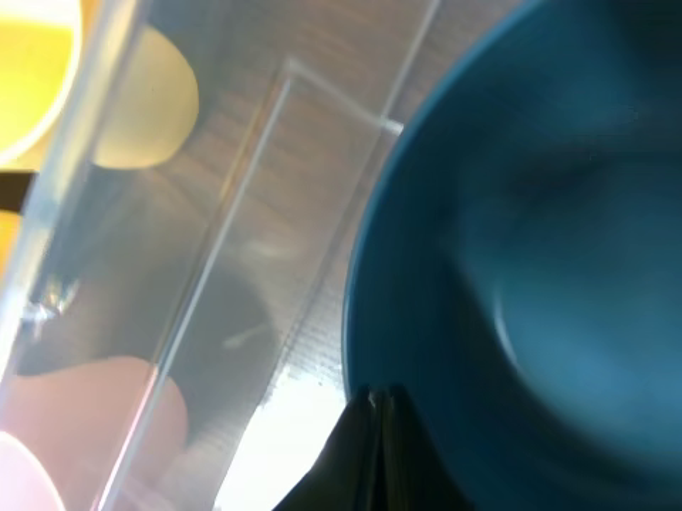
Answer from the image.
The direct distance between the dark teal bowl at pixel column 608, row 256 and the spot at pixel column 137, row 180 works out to 8 in.
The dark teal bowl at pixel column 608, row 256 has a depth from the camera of 6 in.
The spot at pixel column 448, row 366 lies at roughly 5 in from the camera.
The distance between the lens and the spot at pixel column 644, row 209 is 5 in.
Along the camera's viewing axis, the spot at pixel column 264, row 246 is 8 in out.
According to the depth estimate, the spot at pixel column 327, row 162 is 8 in from the camera.
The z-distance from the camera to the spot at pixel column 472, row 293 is 6 in.
